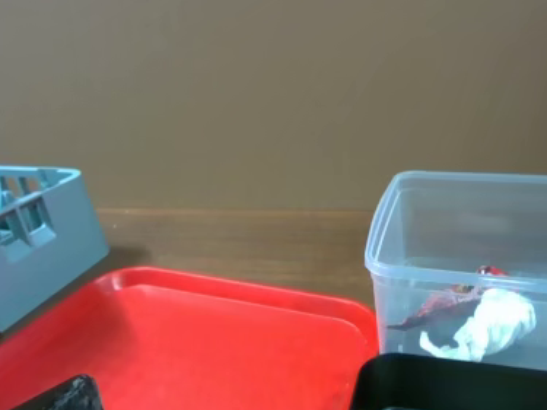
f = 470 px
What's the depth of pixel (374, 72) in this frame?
Depth: 55.6 centimeters.
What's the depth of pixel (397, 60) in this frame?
Depth: 54.4 centimeters.
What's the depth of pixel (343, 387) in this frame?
Depth: 33.7 centimeters.
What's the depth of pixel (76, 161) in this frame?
Depth: 71.1 centimeters.
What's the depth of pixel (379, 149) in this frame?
Depth: 59.2 centimeters.
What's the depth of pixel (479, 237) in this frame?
Depth: 43.1 centimeters.
